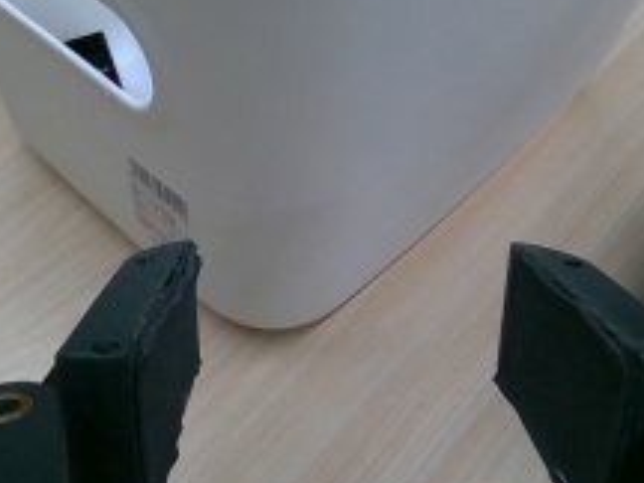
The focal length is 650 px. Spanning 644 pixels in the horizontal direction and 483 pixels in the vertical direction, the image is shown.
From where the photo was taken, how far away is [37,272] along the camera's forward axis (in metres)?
0.23

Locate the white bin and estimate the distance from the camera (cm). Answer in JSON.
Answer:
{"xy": [338, 84], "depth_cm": 13.2}

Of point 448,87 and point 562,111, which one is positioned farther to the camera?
point 562,111

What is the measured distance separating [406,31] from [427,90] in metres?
0.03

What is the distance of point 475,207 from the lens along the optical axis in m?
0.27

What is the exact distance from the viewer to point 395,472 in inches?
7.85

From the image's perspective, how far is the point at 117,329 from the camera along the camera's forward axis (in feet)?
0.25

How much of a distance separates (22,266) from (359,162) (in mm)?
141

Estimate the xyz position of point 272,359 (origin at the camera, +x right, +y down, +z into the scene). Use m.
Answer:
(-0.017, 0.040, 0.219)

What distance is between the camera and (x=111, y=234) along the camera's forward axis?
0.801 ft

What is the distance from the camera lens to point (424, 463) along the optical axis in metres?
0.20

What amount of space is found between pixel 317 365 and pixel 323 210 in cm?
7.2

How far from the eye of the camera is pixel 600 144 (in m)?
0.31

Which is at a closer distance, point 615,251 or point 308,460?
point 308,460

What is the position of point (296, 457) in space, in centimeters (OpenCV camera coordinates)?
(-0.8, 6.7, 19.9)

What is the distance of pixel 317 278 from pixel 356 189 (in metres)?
0.04

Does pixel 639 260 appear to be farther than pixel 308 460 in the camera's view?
Yes

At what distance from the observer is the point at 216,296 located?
0.673 feet
